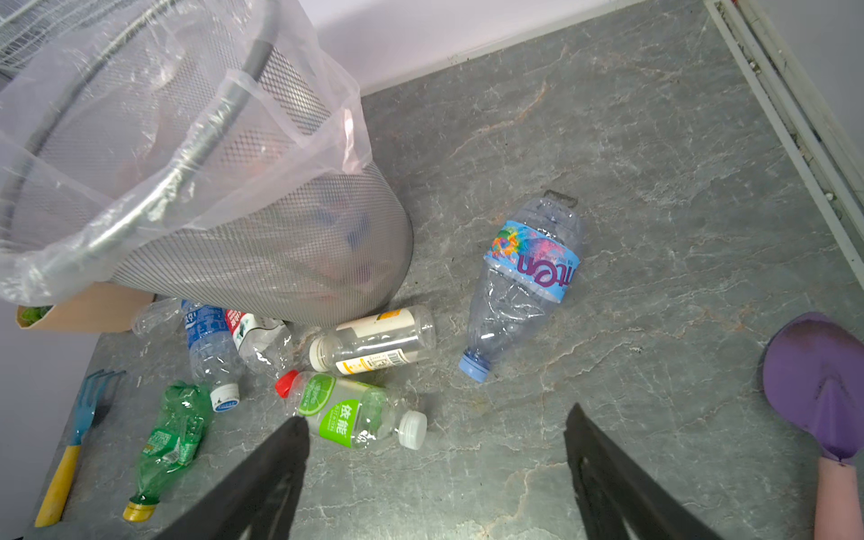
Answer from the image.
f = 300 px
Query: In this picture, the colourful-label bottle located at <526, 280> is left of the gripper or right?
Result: right
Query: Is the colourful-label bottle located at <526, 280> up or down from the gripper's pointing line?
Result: down
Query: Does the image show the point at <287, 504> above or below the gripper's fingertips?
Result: below
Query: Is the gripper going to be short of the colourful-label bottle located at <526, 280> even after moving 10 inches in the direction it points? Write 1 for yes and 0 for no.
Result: 0
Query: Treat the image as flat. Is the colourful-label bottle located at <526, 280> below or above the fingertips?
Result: above
